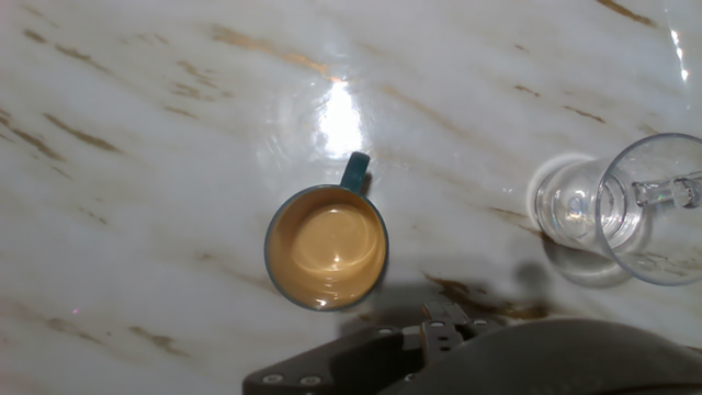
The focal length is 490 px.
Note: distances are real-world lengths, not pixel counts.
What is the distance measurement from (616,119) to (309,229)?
28.0 centimetres

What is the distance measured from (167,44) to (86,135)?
0.104m

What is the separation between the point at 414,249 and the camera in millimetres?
428

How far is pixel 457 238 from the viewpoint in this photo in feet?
1.406

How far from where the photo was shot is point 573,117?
1.402 feet

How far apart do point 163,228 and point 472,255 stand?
0.266 meters

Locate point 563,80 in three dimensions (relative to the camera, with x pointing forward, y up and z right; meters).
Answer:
(0.427, 0.102, 0.176)

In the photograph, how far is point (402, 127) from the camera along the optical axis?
0.427 meters

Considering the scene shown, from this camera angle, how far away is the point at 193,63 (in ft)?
1.395

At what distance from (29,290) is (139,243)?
0.338 ft

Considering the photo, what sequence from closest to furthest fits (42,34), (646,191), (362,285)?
1. (362,285)
2. (646,191)
3. (42,34)

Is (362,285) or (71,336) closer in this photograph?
(362,285)

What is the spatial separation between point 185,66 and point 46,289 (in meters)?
0.225

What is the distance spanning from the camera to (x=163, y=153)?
426 millimetres

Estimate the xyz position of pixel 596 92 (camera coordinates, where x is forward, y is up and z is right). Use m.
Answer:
(0.427, 0.092, 0.204)

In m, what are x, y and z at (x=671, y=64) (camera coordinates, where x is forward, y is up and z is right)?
(0.426, 0.116, 0.269)

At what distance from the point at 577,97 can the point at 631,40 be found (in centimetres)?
6.7

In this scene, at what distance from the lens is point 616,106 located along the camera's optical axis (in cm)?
42.7

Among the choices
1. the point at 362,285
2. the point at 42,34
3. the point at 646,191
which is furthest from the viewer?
the point at 42,34

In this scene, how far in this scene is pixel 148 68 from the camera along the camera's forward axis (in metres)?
0.425

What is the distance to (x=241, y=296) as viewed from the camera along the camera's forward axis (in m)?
0.428

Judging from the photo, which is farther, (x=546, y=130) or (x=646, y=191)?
(x=546, y=130)
